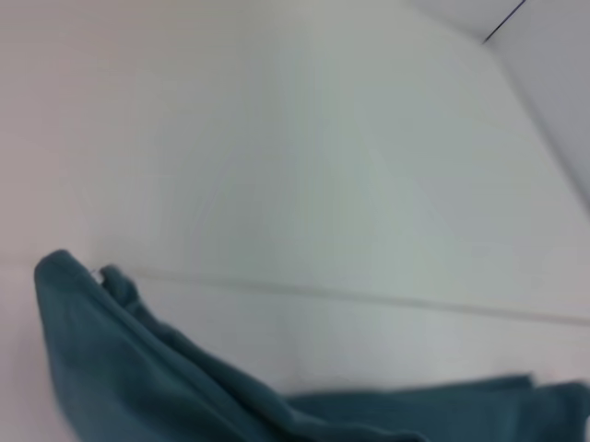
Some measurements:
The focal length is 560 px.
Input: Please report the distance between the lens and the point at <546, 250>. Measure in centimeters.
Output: around 68.7 cm
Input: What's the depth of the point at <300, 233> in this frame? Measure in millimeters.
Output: around 458 mm
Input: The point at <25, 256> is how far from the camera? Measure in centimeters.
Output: around 32.0 cm
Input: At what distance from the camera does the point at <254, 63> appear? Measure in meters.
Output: around 0.567 m
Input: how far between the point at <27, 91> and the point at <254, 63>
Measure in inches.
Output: around 9.5 in
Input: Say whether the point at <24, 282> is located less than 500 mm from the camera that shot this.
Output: yes
